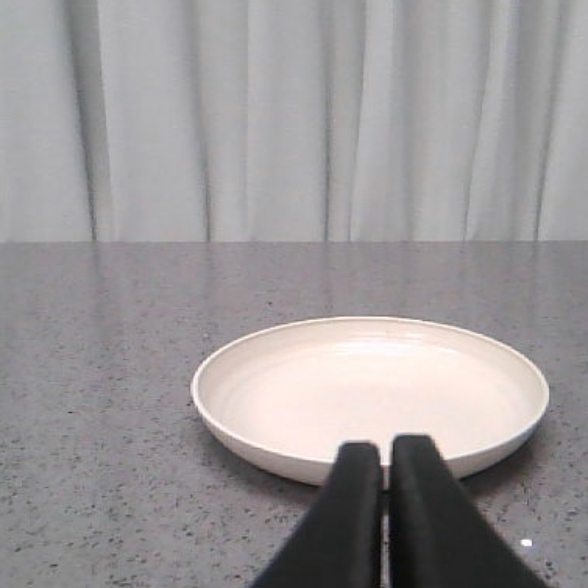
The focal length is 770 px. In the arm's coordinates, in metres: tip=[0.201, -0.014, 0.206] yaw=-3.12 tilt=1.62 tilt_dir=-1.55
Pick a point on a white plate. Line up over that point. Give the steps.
White plate: at (292, 390)
Spot straight below the gripper: below the image
Offset right in the image: about -0.040 m
Offset up in the image: about 0.317 m
Image right, in the arm's axes = (cos(yaw), sin(yaw)) = (cos(-3.12), sin(-3.12)) = (-1.000, -0.022)
Image up, in the arm's axes = (-sin(yaw), cos(yaw)) = (0.022, -1.000)
Move = offset right * image right + offset up * image up = -0.040 * (-1.000, -0.022) + 0.317 * (0.022, -1.000) = (0.047, -0.316) m
Target = tip + move = (0.201, -0.014) + (0.047, -0.316) = (0.248, -0.330) m
Length of the move = sqrt(0.047^2 + (-0.316)^2) = 0.319 m
Lined up to begin with (within 0.02 m)? 0.319 >= 0.02, so no
